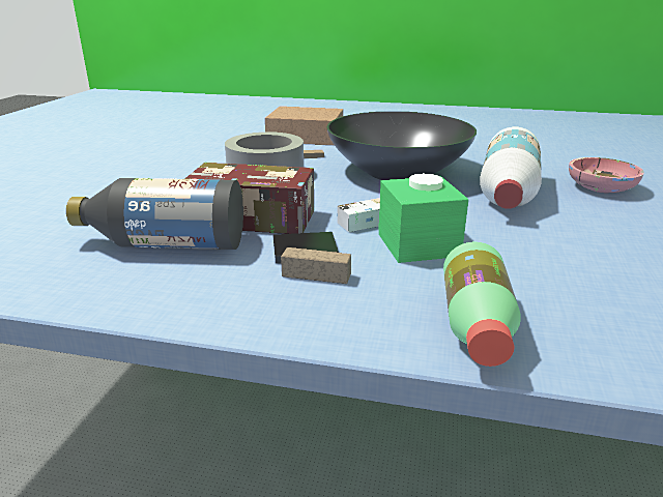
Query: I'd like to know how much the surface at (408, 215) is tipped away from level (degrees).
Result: About 90°
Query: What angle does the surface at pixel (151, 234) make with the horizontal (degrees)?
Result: About 76°
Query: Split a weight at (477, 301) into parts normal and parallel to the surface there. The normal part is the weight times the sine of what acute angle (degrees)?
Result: About 53°
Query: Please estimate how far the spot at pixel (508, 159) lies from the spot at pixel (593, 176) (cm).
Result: About 14 cm
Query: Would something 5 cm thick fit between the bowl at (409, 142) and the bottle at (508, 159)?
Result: No
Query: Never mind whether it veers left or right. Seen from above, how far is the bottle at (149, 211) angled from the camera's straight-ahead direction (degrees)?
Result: About 87°
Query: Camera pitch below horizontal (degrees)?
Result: About 26°
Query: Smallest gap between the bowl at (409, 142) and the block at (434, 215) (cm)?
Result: About 9 cm
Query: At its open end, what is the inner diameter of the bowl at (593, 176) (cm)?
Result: About 8 cm
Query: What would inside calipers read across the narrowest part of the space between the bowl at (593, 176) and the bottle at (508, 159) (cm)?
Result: About 4 cm
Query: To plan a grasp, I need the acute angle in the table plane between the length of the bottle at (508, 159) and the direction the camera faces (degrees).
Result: About 18°
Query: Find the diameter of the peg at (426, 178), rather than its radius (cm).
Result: About 3 cm
